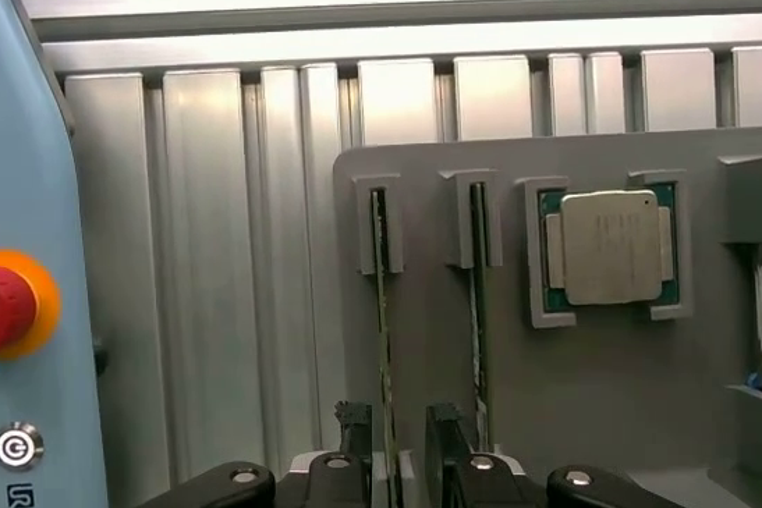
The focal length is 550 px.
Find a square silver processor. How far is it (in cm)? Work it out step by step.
Pixel: (605, 235)
Endpoints: (547, 249), (661, 246)
Size in the image = √((661 - 547)² + (249 - 246)²) = 114 px
Actual size ≈ 4.4 cm
Depth = focal length · actual size / size in the image = 550 · 4.4 / 114 = 21.2 cm
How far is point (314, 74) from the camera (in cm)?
22.5
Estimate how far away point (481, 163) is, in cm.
22.1
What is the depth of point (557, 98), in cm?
22.9
